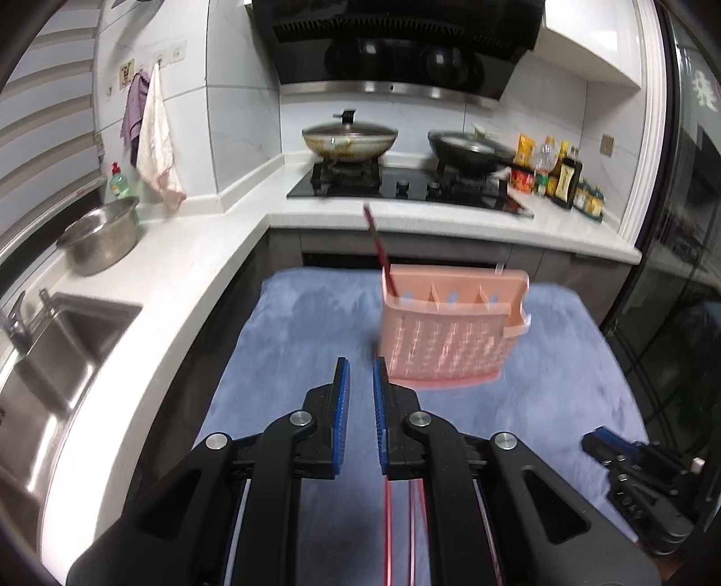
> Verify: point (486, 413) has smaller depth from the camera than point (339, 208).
yes
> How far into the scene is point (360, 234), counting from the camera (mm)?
701 mm
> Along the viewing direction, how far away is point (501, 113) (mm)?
910 mm
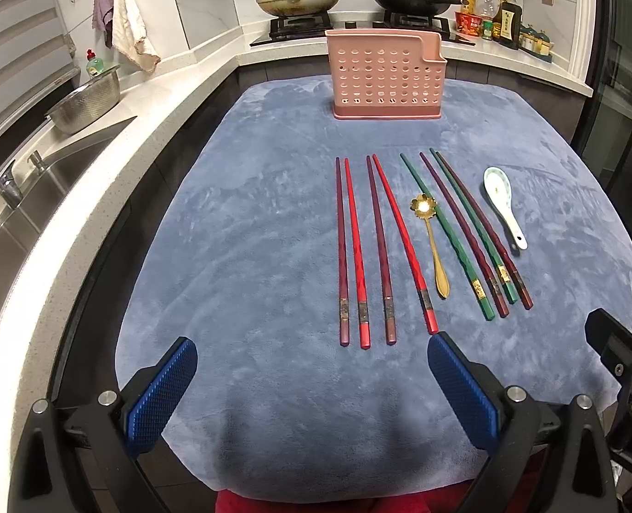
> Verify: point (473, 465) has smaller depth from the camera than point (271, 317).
yes
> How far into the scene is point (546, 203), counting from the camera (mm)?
276 mm
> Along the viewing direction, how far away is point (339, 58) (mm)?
334 mm
